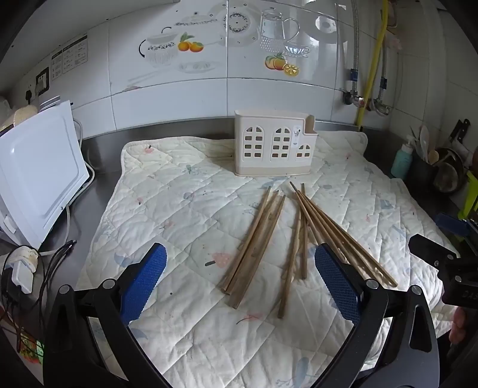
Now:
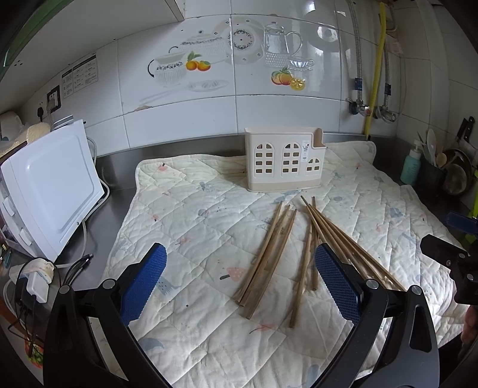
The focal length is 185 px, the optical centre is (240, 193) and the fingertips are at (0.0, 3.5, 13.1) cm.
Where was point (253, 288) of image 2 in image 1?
[240, 276]
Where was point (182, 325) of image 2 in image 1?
[166, 314]
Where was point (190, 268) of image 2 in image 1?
[174, 254]
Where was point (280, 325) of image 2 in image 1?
[268, 315]
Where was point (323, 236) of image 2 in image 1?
[312, 224]
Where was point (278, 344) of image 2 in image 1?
[266, 336]
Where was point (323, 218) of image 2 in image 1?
[313, 206]
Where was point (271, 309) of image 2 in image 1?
[259, 297]
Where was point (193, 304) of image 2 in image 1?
[177, 292]
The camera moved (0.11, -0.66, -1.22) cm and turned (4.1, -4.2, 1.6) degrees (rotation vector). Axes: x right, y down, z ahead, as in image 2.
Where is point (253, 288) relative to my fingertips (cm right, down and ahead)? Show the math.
Match in image 1: (240, 276)
Lens distortion: too large to triangulate
Depth by eye ≈ 22.2 cm
Right of the camera ≈ 1.7 cm
Down from the camera ≈ 12.8 cm
Offset = (right, down, depth) − fingertips = (1.7, 12.8, 22.2) − (0.0, 3.5, 13.1) = (1.7, 9.3, 9.1) cm
Between the fingers? no
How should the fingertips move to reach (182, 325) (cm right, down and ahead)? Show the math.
Match in image 1: (166, 314)
Lens distortion: too large to triangulate
Depth by eye ≈ 17.5 cm
Right of the camera ≈ -7.1 cm
Down from the camera ≈ 16.2 cm
Offset = (right, down, depth) − fingertips = (-7.1, 16.2, 17.5) − (0.0, 3.5, 13.1) = (-7.1, 12.7, 4.4) cm
Between the fingers? no
